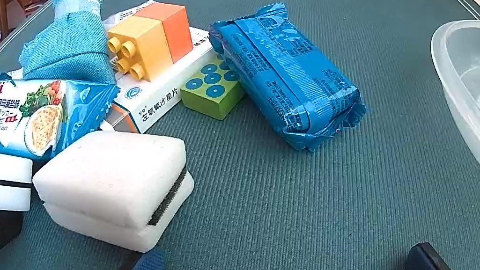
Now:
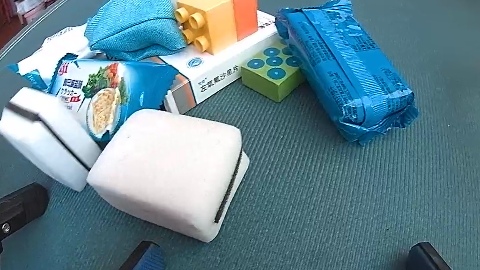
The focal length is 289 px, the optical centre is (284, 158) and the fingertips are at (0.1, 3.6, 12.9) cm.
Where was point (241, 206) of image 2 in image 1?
[198, 234]
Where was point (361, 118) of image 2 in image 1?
[306, 124]
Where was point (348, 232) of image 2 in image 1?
[309, 244]
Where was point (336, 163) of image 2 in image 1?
[287, 174]
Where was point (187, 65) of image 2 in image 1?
[126, 96]
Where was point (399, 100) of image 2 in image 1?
[343, 100]
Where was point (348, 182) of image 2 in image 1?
[302, 192]
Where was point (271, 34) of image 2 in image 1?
[206, 50]
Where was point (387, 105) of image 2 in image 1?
[331, 107]
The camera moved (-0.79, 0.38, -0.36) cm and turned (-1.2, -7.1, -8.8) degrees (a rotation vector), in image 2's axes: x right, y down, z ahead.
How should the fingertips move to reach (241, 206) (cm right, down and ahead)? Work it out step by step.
Match in image 1: (198, 234)
Lens distortion: too large to triangulate
Depth by eye ≈ 12.5 cm
Right of the camera = (x - centre x) · depth / focal length = (241 - 284) · 12.5 / 289 = -1.9 cm
Down from the camera = (y - centre y) · depth / focal length = (206 - 158) · 12.5 / 289 = 2.1 cm
Offset = (right, down, depth) - fingertips = (-1.9, 2.1, 12.5) - (0.1, 3.6, 12.9) = (-2.0, -1.5, -0.4) cm
Between the fingers? maybe
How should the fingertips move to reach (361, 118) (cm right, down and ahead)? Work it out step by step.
Match in image 1: (306, 124)
Lens distortion: too large to triangulate
Depth by eye ≈ 13.3 cm
Right of the camera ≈ 3.7 cm
Down from the camera ≈ -1.9 cm
Offset = (right, down, depth) - fingertips = (3.7, -1.9, 13.3) - (0.1, 3.6, 12.9) = (3.6, -5.5, 0.4) cm
Between the fingers? no
